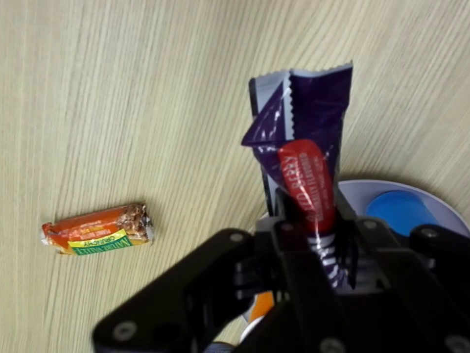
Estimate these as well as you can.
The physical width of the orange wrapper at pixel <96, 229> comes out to 4.4 centimeters.
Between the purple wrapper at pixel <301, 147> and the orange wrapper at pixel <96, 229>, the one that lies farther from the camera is the orange wrapper.
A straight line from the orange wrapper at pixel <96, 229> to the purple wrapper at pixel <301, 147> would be 30.8 centimeters long.
